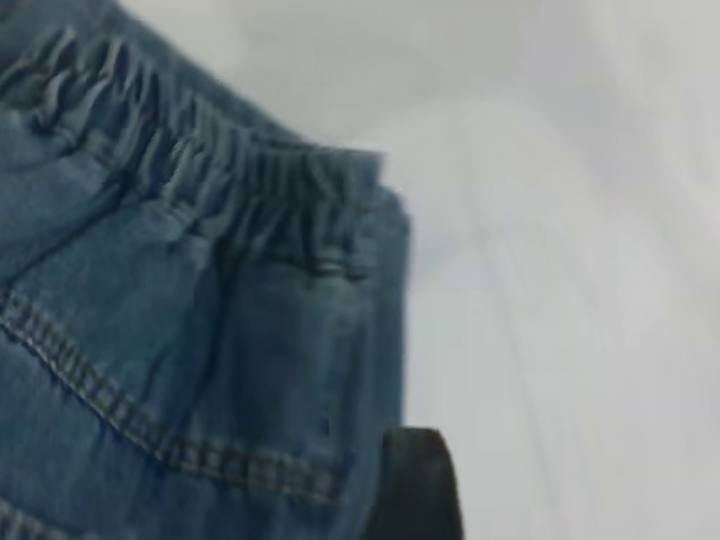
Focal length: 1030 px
Say whether the waistband at (x=201, y=162) sits closer to the lens than point (x=459, y=377) does.

yes

distance from camera to point (x=685, y=441), in centimeters? Round it.

57 cm

What's the range from the camera to point (x=555, y=309), in centimeters? Round it.

53 cm

Quick one: point (x=408, y=235) or point (x=537, y=5), which is farther out from the camera?

point (x=537, y=5)

Can you estimate how far the waistband at (x=201, y=162) is from point (x=555, y=309), in centimeters? Round it.

22 cm

From this vantage point, how far off is point (x=378, y=19), in centimeters? Round it.

50 cm

How far back from the lens is point (x=260, y=26), in centimeters? Round it.

46 cm

